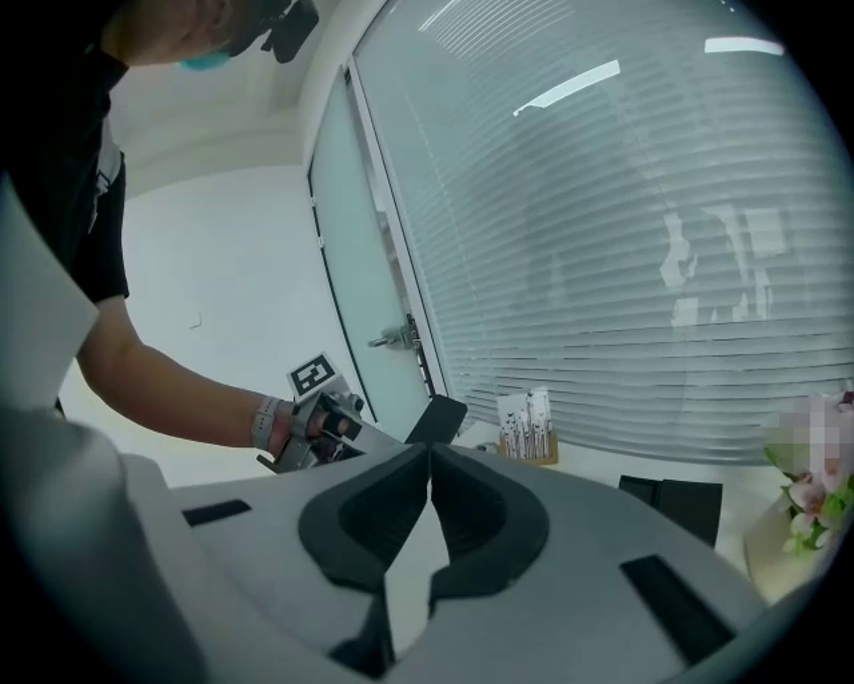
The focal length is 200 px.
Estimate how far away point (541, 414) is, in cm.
31.7
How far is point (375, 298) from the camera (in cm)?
73.5
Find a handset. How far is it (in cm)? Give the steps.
Location: (435, 417)
Edges: (422, 415), (455, 435)
Span in the image = sqrt((455 - 422)^2 + (435 - 415)^2) = 39 px
Real span ≈ 4.5 cm
Distance from the camera = focal length * real span / span in the image = 200 * 4.5 / 39 = 23.1 cm
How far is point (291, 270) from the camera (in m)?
1.144
